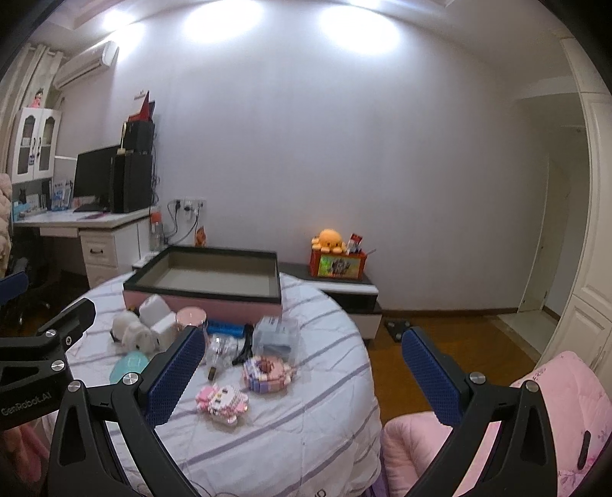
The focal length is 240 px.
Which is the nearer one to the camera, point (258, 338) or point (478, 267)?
point (258, 338)

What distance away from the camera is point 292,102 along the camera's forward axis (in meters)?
1.262

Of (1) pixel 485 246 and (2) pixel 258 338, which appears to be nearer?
(2) pixel 258 338

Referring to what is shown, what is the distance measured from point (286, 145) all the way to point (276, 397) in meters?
1.434

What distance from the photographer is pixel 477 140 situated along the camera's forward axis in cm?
136.8

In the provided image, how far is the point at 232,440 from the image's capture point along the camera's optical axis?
0.559ft

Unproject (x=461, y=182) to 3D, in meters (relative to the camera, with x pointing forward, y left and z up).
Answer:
(1.487, -1.271, 0.638)

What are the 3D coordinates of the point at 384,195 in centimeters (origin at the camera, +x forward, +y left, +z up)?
(150.4, -56.9, 46.0)

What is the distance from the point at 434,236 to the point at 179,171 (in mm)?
1911

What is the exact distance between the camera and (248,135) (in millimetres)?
1317

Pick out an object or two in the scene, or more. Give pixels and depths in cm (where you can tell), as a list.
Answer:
- orange plush octopus (329, 240): 137.0 cm
- clear bag (277, 335)
- low cabinet (344, 287): 132.5 cm

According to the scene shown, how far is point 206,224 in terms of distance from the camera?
1.481 meters

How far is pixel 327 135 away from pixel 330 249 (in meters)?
0.735

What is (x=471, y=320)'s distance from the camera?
72.60 inches

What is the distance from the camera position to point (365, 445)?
0.207 m

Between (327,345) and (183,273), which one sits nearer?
(327,345)

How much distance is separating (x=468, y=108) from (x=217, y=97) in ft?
6.420

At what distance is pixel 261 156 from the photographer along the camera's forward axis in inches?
53.98
